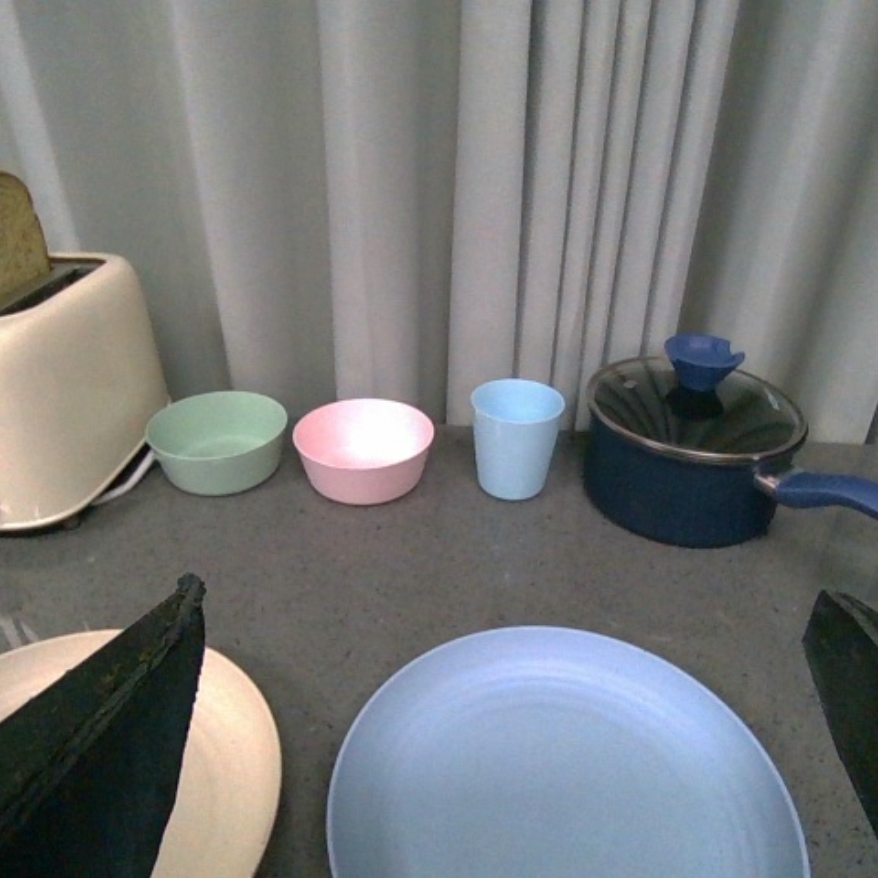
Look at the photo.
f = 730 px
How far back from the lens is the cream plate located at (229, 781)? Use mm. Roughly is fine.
The cream plate located at (229, 781) sits about 362 mm away.
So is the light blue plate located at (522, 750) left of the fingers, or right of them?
Right, as far as I can tell.
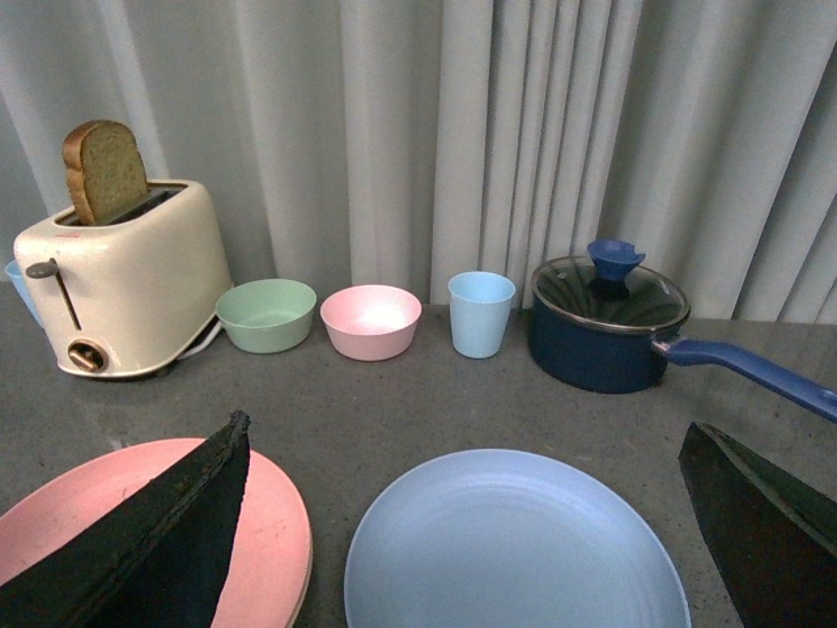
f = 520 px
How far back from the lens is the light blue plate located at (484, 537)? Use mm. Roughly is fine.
The light blue plate located at (484, 537) sits about 392 mm away.
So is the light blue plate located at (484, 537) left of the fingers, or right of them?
Right, as far as I can tell.
